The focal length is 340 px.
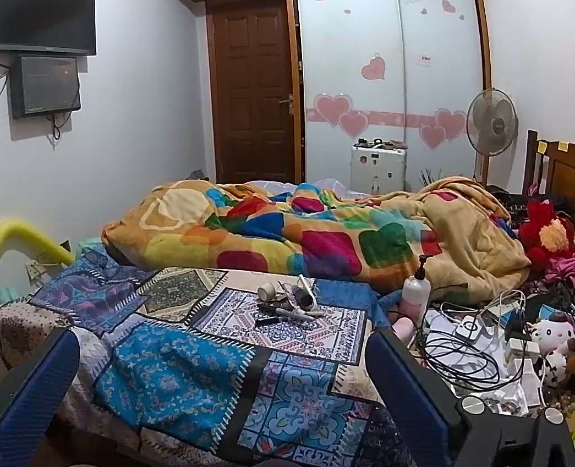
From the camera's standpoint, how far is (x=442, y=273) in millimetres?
872

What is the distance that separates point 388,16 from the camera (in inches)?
82.73

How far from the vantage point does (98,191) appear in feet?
5.768

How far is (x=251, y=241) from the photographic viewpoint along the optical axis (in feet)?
3.120

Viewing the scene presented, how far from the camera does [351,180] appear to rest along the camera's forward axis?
2.239m

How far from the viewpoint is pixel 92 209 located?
1.709 metres

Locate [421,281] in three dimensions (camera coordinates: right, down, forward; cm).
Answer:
(33.0, 11.4, 77.9)

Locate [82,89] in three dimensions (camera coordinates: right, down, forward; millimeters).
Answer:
(-1087, -814, 1494)

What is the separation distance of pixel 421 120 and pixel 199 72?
6.980 ft

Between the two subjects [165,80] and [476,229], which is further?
[165,80]

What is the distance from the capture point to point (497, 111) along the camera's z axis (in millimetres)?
1739

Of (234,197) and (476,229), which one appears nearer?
(476,229)

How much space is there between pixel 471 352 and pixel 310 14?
95.78 inches

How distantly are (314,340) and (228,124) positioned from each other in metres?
2.938

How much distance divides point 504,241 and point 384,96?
5.622ft

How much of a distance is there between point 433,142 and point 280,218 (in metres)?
1.907

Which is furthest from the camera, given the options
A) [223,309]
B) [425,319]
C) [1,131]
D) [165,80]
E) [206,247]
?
[165,80]

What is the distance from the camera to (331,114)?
95.76 inches

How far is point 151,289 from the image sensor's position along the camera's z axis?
786mm

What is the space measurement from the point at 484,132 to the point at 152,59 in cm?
235.4

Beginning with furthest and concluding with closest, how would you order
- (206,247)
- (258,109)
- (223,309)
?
1. (258,109)
2. (206,247)
3. (223,309)

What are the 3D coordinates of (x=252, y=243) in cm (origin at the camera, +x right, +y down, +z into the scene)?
(-9.8, 2.8, 94.8)

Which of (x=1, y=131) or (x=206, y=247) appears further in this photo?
(x=1, y=131)
